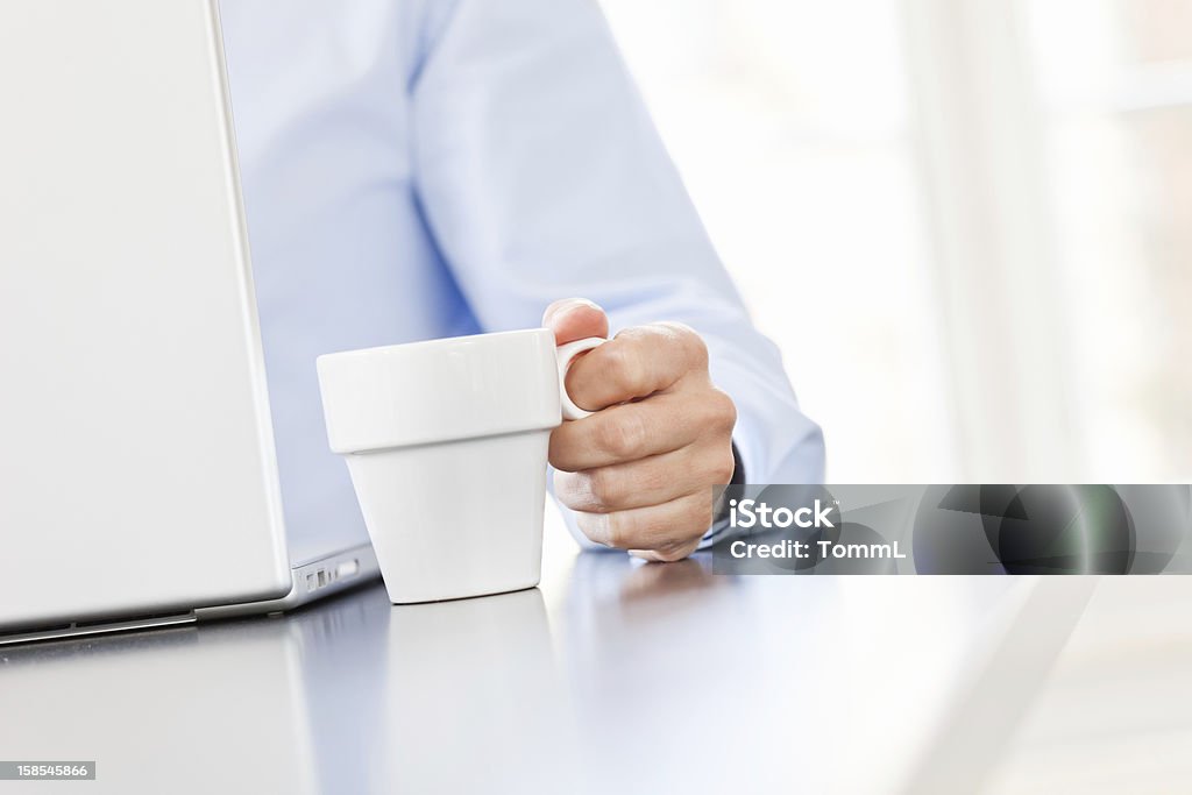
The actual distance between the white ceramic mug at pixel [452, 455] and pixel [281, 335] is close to 312 mm.
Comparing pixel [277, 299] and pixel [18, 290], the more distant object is pixel [277, 299].
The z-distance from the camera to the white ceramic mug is 612 mm.
